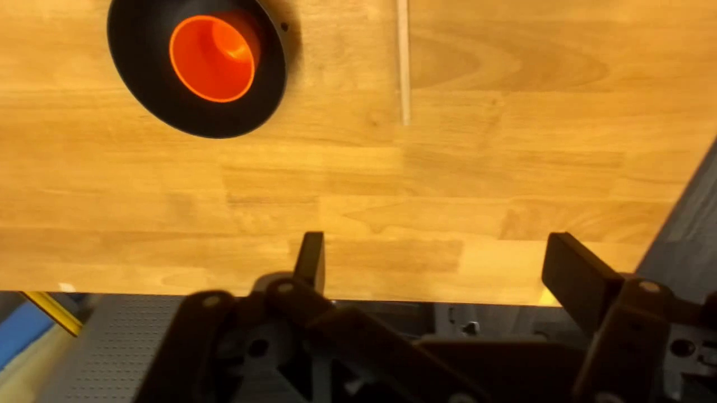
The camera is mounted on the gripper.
hey which is further back, the cup at [212, 59] or the surface at [648, 265]
The surface at [648, 265]
For the log: distance between the cup at [212, 59] and the surface at [156, 115]?
About 8.9 centimeters
Estimate depth: the surface at [527, 127].
About 50.6 centimeters
Find which of the surface at [156, 115] and the surface at [681, 231] lies farther from the camera.
The surface at [681, 231]
Distance of the surface at [609, 196] from the lens?
About 56.0 centimeters
